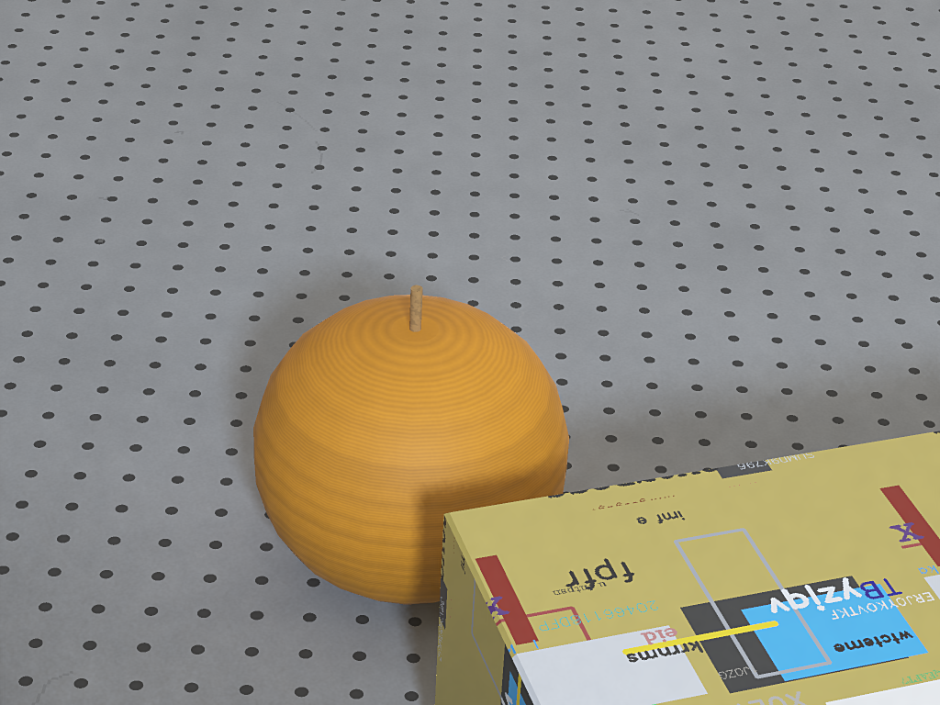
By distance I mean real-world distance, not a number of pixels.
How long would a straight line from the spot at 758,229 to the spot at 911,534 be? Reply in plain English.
About 22.4 cm apart.

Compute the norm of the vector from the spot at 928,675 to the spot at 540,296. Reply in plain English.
Straight line: 22.9 cm.

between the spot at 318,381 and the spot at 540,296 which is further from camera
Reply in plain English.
It's the spot at 540,296.

